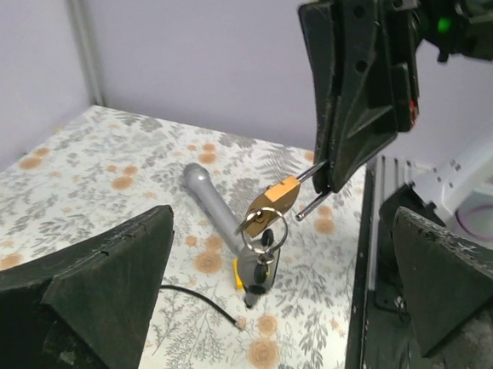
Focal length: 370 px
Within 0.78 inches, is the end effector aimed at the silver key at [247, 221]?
Nope.

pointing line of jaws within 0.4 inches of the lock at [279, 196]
Nope.

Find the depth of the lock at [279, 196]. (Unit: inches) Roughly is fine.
7 inches.

